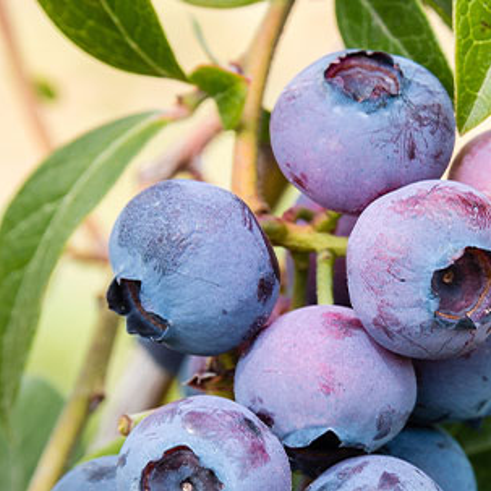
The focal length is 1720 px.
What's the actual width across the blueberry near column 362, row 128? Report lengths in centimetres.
The blueberry near column 362, row 128: about 1.6 cm.
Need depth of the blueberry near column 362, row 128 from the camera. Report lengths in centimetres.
The camera is 15.0 cm from the blueberry near column 362, row 128.
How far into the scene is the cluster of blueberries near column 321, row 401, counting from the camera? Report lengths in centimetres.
Its depth is about 14.6 cm.
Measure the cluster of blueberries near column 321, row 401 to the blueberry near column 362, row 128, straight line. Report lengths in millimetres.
Roughly 25 mm.
